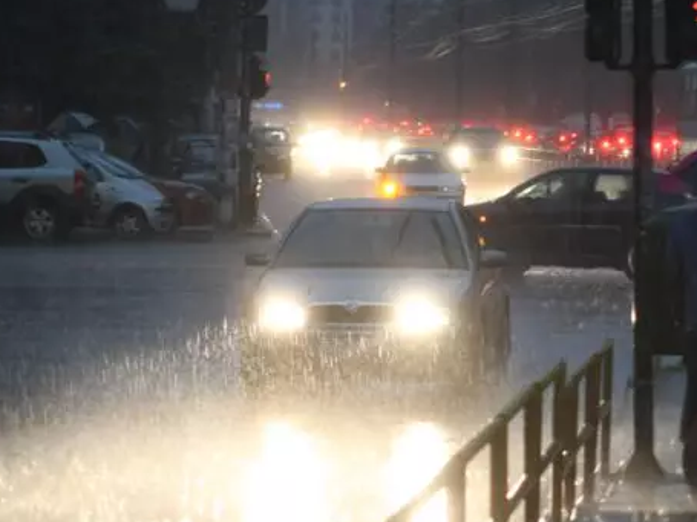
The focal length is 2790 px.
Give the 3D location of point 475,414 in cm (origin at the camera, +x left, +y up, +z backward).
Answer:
(-87, -106, -1922)

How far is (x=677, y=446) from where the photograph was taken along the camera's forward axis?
17666 mm

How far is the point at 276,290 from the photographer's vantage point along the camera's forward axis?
20.2 meters

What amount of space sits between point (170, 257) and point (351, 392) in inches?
812

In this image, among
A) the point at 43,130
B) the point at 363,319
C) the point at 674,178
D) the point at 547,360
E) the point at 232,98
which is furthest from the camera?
the point at 43,130

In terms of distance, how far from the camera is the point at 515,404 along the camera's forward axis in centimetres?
997

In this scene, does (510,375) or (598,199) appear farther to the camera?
(598,199)

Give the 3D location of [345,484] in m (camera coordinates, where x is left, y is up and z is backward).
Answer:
(0.02, -1.21, -15.15)

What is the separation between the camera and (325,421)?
61.3 ft

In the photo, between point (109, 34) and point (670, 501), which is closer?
point (670, 501)

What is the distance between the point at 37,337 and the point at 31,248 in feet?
55.9

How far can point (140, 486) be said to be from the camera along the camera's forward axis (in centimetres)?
1514

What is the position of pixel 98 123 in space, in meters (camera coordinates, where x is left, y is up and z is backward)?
(6.62, 3.66, -74.83)

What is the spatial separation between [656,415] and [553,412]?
7.16 meters

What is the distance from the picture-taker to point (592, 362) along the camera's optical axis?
14372 mm

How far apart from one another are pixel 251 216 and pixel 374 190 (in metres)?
14.6

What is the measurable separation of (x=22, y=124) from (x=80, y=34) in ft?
12.4

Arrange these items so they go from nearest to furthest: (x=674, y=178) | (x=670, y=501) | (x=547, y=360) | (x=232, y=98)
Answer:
(x=670, y=501)
(x=547, y=360)
(x=674, y=178)
(x=232, y=98)

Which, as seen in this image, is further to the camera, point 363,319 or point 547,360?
point 547,360

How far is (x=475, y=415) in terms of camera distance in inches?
752

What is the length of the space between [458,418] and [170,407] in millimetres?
2125

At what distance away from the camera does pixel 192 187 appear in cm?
4795

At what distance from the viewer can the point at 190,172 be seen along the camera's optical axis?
63.0 m
